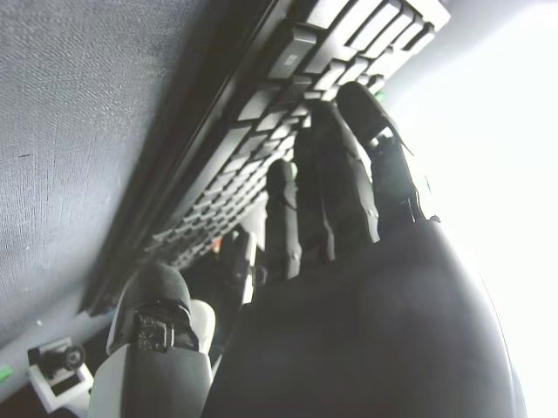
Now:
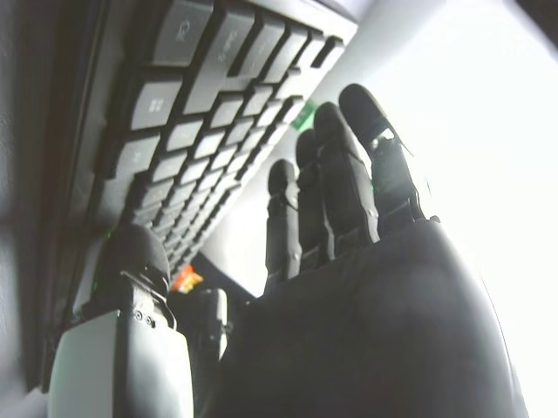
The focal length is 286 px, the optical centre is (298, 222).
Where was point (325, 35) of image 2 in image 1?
[424, 20]
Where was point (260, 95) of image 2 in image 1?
[357, 67]
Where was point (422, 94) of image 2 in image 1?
[486, 94]
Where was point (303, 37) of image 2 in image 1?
[410, 18]
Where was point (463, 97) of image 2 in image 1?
[528, 104]
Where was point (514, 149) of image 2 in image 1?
out of view
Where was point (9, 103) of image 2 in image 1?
[189, 38]
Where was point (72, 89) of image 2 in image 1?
[239, 35]
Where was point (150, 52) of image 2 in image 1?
[307, 13]
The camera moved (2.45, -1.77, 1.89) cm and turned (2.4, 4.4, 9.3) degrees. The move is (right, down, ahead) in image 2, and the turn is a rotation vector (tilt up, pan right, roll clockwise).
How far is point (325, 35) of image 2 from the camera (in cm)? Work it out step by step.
Same point in image 1: (424, 20)
Lens distortion: small
Without the rotation = (424, 20) rotated by (-2.4, -4.4, -9.3) degrees = (364, 27)
Disparity in x = 364 − 325 = 39 px
Pixels from centre = 364 − 298 = 66 px
Depth = (focal length × move right − pixels from centre × move ahead) / disparity = (286 × 2.45 − 66 × 1.89) / 39 = (700.7 − 124.74) / 39 = 575.96 / 39 = 14.8 cm
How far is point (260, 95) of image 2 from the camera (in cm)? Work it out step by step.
Same point in image 1: (357, 67)
Lens distortion: small
Without the rotation = (357, 67) rotated by (-2.4, -4.4, -9.3) degrees = (310, 78)
Disparity in x = 310 − 260 = 50 px
Pixels from centre = 310 − 298 = 12 px
Depth = (focal length × move right − pixels from centre × move ahead) / disparity = (286 × 2.45 − 12 × 1.89) / 50 = (700.7 − 22.68) / 50 = 678.02 / 50 = 13.6 cm
